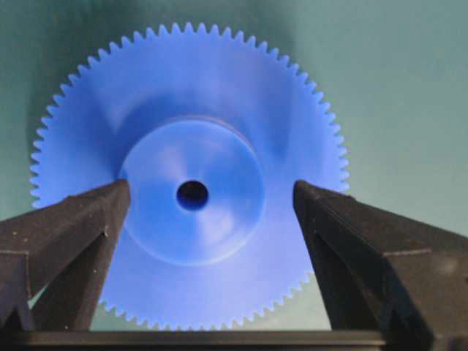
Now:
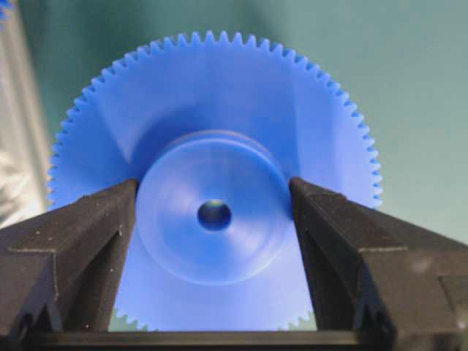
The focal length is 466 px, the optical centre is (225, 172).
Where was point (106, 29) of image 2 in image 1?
out of view
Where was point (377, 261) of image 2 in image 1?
on the gripper
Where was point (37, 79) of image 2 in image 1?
out of view
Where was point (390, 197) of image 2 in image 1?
hidden
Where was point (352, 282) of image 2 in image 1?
on the gripper
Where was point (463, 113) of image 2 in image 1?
out of view
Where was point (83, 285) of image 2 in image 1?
on the gripper
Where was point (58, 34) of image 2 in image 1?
out of view
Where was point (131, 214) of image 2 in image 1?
moved
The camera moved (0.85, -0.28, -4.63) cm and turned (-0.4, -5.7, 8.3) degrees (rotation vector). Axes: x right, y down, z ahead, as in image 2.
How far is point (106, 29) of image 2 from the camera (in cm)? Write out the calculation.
Match in image 1: out of view, so can't triangulate
Depth by eye ~ 21.3 cm
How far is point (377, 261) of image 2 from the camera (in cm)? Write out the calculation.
Match in image 1: it moves with the camera, so can't triangulate
Depth by eye ~ 9.3 cm
